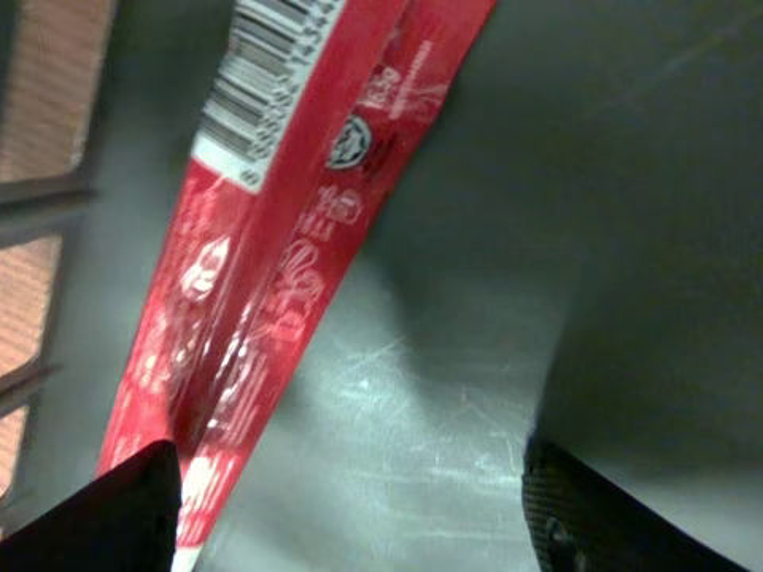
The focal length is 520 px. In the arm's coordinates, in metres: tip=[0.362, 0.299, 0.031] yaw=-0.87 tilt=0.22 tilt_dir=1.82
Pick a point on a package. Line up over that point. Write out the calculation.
Package: pixel (337, 70)
Where the gripper would land: (354, 431)
Offset right in the image ≈ -0.002 m
Offset up in the image ≈ 0.068 m
Image right, in the arm's axes = (cos(yaw), sin(yaw)) = (cos(-0.87), sin(-0.87)) = (0.645, -0.764)
Image up, in the arm's axes = (-sin(yaw), cos(yaw)) = (0.764, 0.645)
Move = offset right * image right + offset up * image up = -0.002 * (0.645, -0.764) + 0.068 * (0.764, 0.645) = (0.051, 0.045) m
New position = tip + move = (0.362, 0.299) + (0.051, 0.045) = (0.413, 0.344) m
Distance to move = sqrt(0.051^2 + 0.045^2) = 0.068 m
Already lined up (within 0.02 m)? 0.068 >= 0.02, so no
